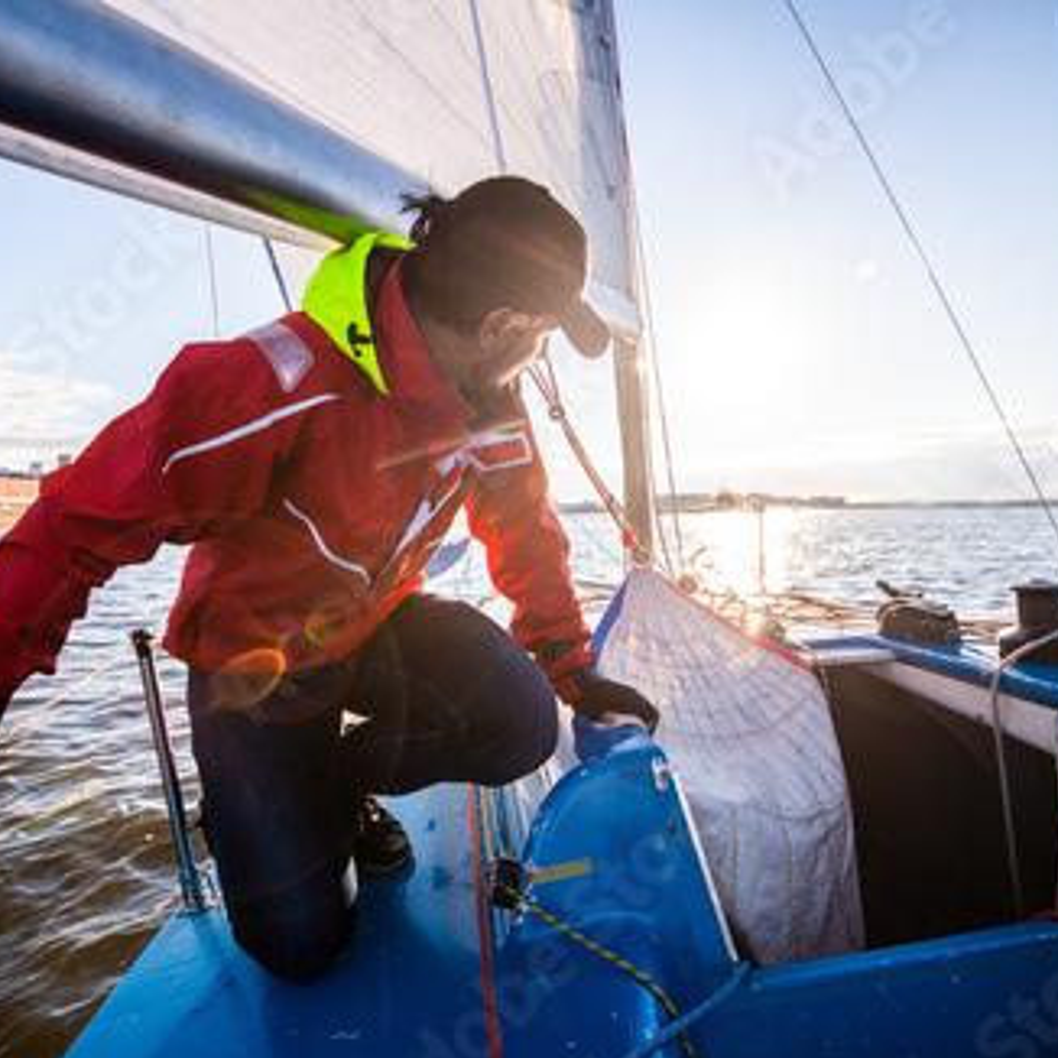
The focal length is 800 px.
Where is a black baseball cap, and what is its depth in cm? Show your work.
Pixel: (524, 254)
Endpoints: (455, 196), (611, 335)
Size in the image = sqrt((611 - 455)^2 + (335 - 196)^2) = 209 px
True size ≈ 26.7 cm
Distance = focal length * true size / size in the image = 800 * 26.7 / 209 = 102.2 cm
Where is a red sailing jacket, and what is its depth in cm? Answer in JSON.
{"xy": [274, 511], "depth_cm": 113.1}
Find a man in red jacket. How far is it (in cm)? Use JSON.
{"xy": [306, 569], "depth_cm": 114.8}
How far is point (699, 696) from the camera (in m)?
1.60
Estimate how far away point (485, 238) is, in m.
1.01
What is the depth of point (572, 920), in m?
1.01
